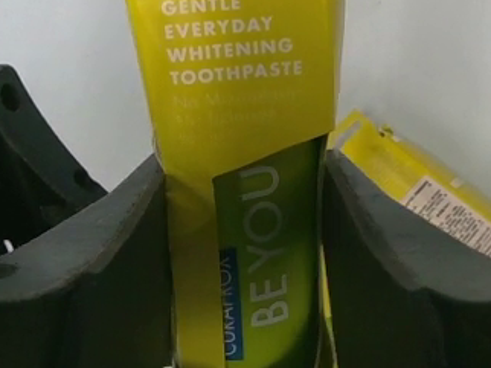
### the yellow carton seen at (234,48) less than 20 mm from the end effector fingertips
Nope

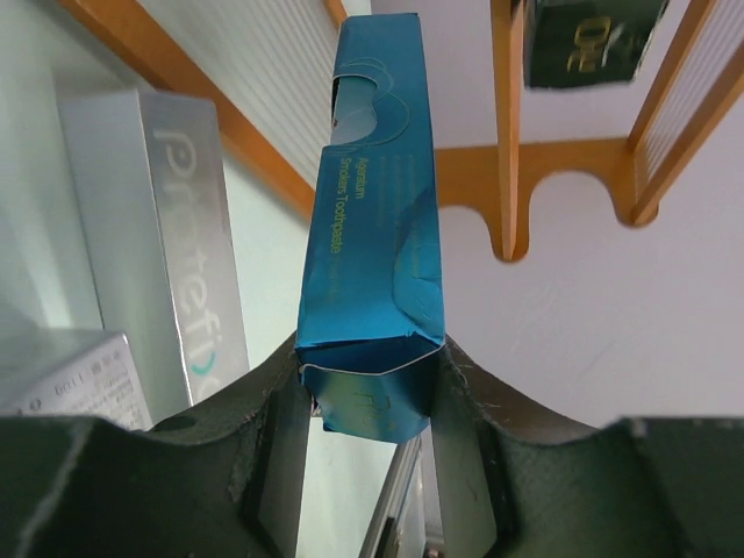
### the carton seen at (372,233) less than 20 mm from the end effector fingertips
Nope

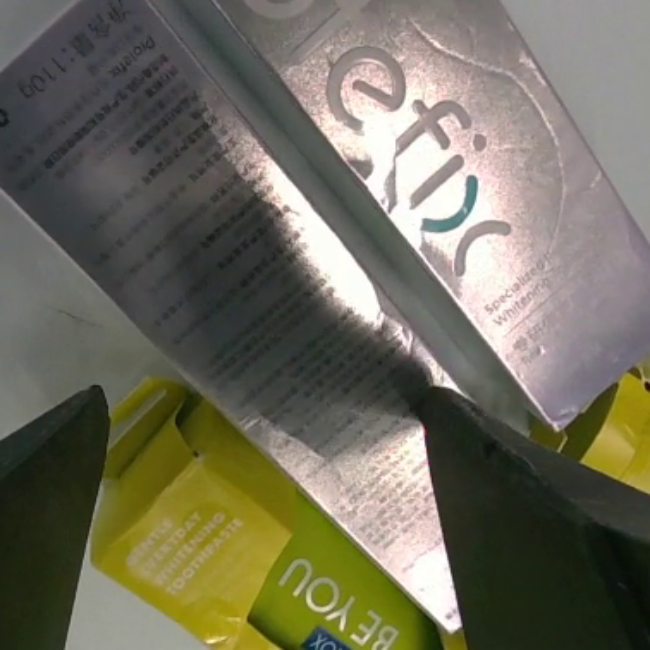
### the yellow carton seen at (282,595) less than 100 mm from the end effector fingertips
Yep

